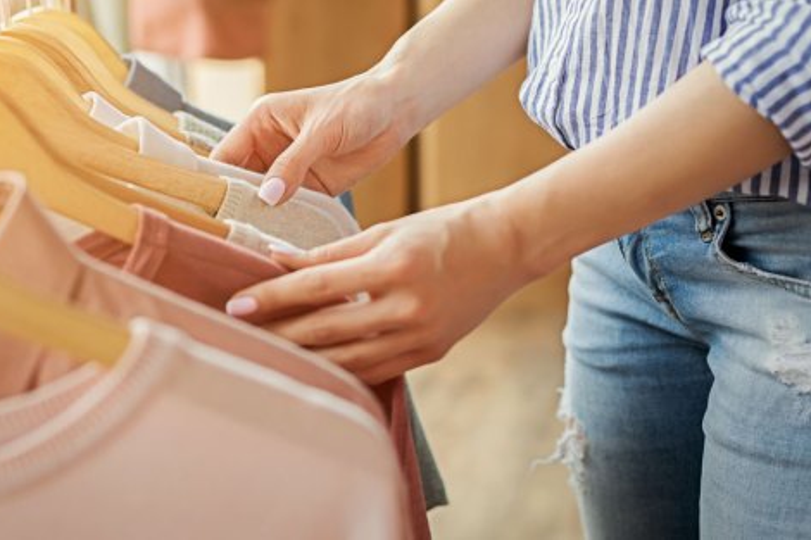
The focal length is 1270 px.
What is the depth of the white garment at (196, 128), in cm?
118.6
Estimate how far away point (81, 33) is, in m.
1.16
